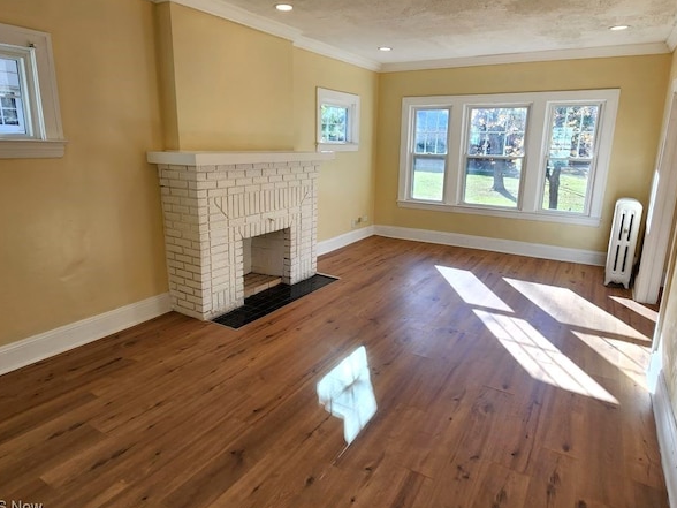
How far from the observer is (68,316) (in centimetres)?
306

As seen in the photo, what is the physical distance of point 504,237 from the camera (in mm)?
5901

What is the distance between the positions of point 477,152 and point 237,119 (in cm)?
344

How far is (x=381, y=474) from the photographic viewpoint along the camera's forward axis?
199cm

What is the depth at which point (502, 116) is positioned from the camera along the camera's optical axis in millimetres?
5634

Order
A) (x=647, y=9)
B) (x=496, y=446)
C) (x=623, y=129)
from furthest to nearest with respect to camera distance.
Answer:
1. (x=623, y=129)
2. (x=647, y=9)
3. (x=496, y=446)

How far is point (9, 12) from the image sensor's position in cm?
250

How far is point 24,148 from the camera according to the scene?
2.63m

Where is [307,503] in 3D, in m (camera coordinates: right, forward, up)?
(-0.13, 1.83, -1.05)

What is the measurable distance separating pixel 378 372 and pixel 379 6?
2876mm

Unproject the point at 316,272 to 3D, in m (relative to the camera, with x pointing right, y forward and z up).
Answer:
(-0.25, 4.86, -0.21)

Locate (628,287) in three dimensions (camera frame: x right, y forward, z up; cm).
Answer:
(307, 455, -35)

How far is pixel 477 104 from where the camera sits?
5675 mm

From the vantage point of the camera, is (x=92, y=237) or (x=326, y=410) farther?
(x=92, y=237)

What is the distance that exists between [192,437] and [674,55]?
18.2 ft

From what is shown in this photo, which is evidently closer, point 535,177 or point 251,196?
point 251,196

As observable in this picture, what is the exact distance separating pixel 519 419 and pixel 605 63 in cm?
444

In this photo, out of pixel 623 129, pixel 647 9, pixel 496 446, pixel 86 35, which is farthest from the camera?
pixel 623 129

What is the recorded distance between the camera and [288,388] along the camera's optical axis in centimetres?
266

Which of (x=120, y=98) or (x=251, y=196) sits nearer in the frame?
(x=120, y=98)

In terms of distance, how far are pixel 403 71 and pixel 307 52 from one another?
1794 millimetres

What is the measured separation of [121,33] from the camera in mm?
3076

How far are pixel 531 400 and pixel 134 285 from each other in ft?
9.84
